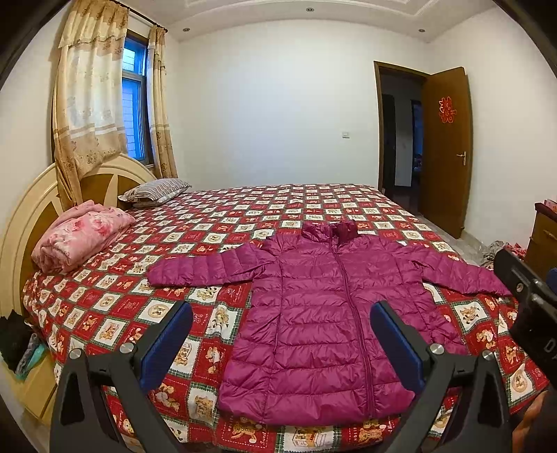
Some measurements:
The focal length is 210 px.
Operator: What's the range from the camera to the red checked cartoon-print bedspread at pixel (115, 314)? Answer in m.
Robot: 0.39
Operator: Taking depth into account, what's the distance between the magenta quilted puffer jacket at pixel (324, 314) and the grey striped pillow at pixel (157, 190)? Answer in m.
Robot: 1.51
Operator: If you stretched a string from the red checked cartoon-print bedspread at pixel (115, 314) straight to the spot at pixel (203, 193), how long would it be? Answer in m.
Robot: 1.39
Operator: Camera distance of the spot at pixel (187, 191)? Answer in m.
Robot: 1.83
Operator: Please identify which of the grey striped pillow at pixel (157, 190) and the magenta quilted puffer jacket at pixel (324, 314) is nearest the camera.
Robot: magenta quilted puffer jacket
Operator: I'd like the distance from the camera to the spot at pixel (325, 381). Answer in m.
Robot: 0.27
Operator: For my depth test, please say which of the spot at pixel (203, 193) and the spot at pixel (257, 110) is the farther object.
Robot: spot at pixel (257, 110)
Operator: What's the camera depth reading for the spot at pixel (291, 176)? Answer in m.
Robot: 2.46
